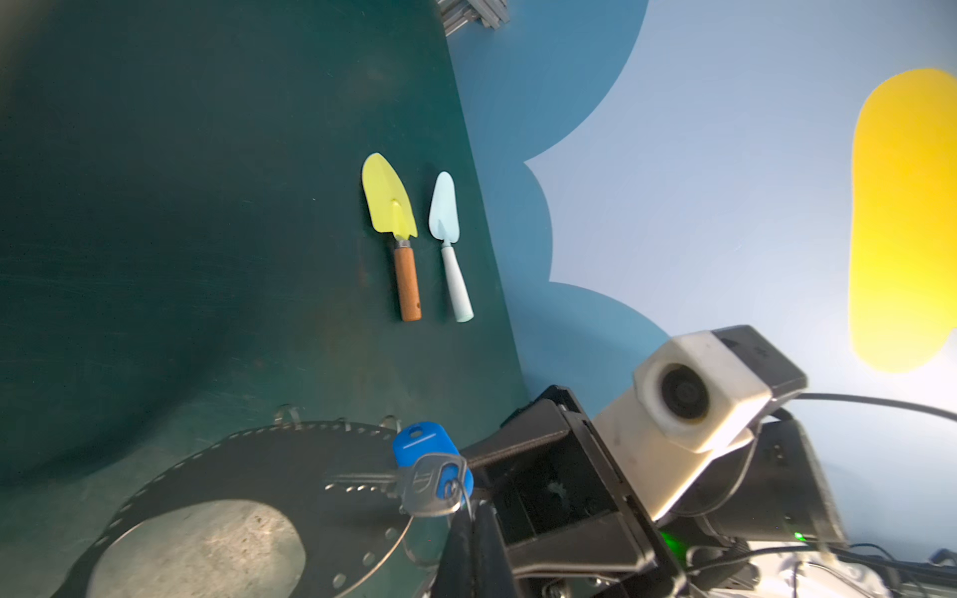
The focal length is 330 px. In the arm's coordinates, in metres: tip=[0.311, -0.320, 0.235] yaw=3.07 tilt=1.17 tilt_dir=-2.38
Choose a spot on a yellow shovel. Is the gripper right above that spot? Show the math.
Yellow shovel: pixel (390, 210)
Going straight down, the gripper lands at: (165, 481)
Offset right in the image ≈ 0.144 m
Offset up in the image ≈ 0.255 m
Image right, in the arm's axes = (cos(yaw), sin(yaw)) = (cos(3.07), sin(3.07)) = (-0.997, 0.072)
Image up, in the arm's axes = (-sin(yaw), cos(yaw)) = (-0.072, -0.997)
Move = offset right × image right + offset up × image up = 0.144 × (-0.997, 0.072) + 0.255 × (-0.072, -0.997) = (-0.162, -0.244) m
Target = tip + move = (0.311, -0.320) + (-0.162, -0.244) = (0.149, -0.564) m
Distance to move = √((-0.162)² + (-0.244)²) = 0.293 m
Lined up (within 0.02 m)? 0.293 ≥ 0.02, so no
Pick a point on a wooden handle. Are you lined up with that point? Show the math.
Wooden handle: pixel (406, 279)
Going straight down, the gripper lands at: (165, 481)
Offset right in the image ≈ 0.171 m
Offset up in the image ≈ 0.184 m
Image right, in the arm's axes = (cos(yaw), sin(yaw)) = (cos(3.07), sin(3.07)) = (-0.997, 0.072)
Image up, in the arm's axes = (-sin(yaw), cos(yaw)) = (-0.072, -0.997)
Move = offset right × image right + offset up × image up = 0.171 × (-0.997, 0.072) + 0.184 × (-0.072, -0.997) = (-0.184, -0.171) m
Target = tip + move = (0.311, -0.320) + (-0.184, -0.171) = (0.127, -0.491) m
Distance to move = √((-0.184)² + (-0.171)²) = 0.251 m
Lined up (within 0.02 m)? 0.251 ≥ 0.02, so no
